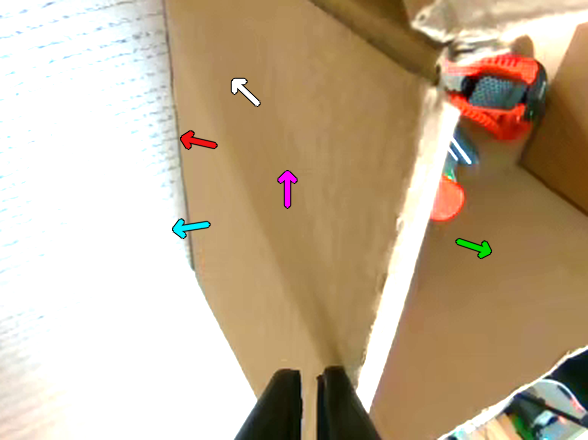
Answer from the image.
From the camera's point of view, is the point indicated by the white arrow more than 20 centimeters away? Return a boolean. false
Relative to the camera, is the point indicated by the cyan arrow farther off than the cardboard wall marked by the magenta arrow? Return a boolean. true
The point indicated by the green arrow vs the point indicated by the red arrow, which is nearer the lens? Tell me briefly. The point indicated by the red arrow is the nearer one.
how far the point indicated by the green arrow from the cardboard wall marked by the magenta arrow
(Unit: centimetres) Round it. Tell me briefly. Around 14 centimeters.
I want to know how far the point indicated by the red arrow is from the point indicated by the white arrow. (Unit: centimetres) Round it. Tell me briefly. It's about 5 centimeters.
